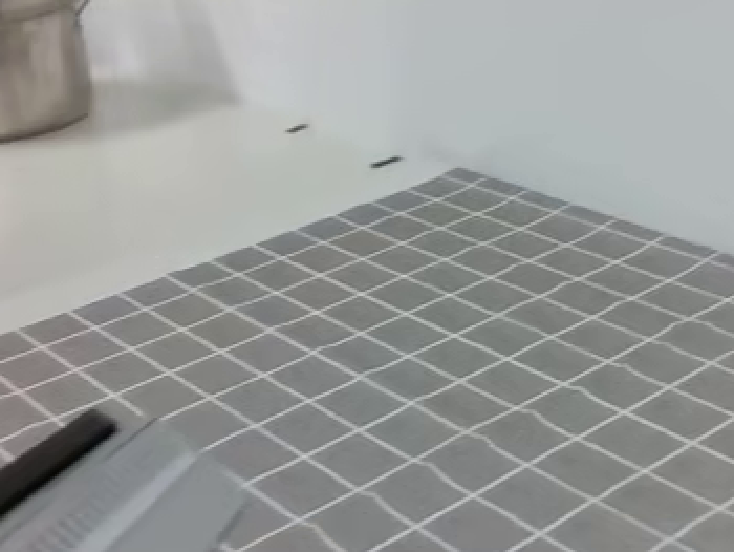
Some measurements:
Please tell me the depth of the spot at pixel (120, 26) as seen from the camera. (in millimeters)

1504

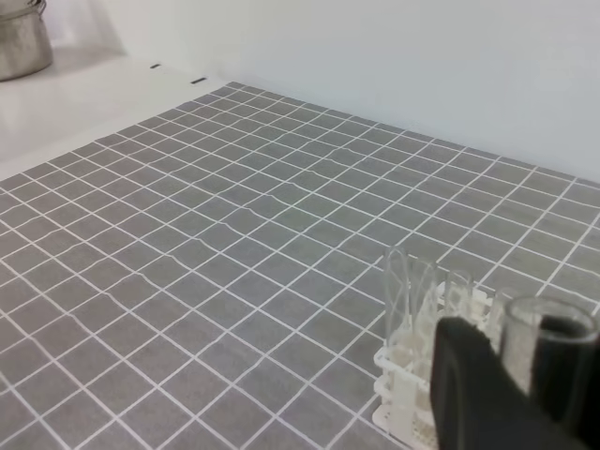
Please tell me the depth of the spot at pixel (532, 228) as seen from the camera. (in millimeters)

605

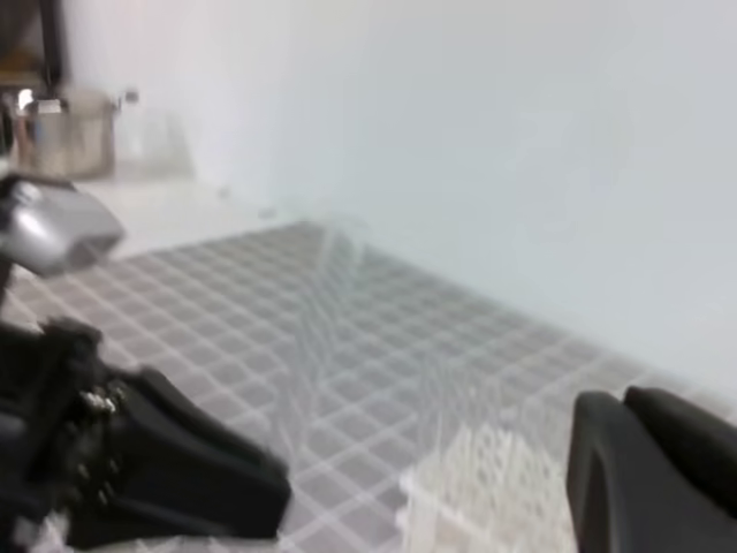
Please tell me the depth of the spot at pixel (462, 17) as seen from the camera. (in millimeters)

855

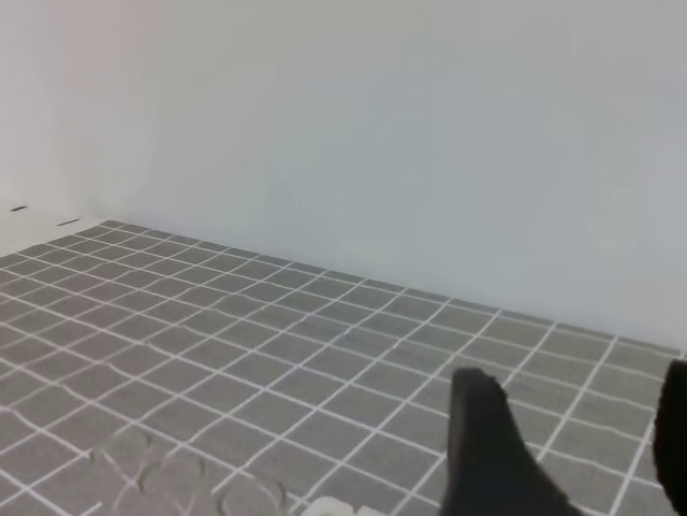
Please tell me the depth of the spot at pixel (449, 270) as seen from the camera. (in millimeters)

600

